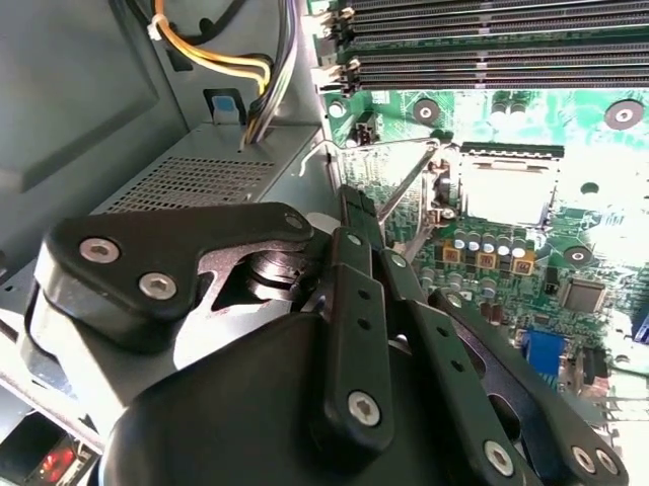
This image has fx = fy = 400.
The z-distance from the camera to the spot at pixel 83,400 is 70 mm.
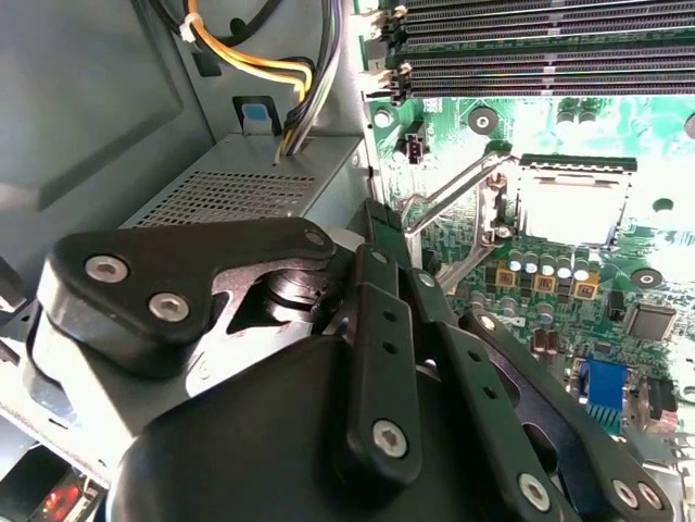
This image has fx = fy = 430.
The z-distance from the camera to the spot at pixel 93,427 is 68 mm.
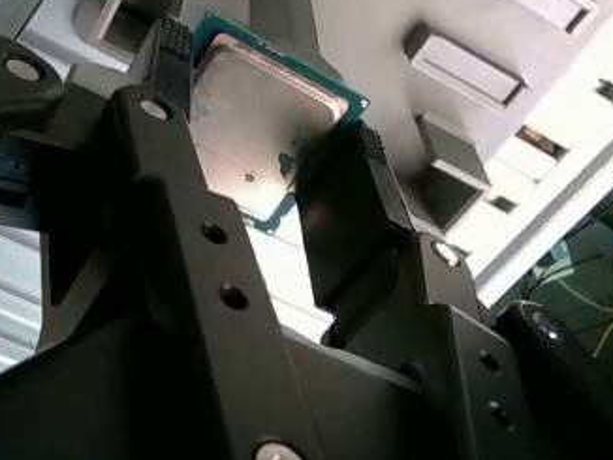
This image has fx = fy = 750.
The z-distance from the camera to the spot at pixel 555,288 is 1580 mm.
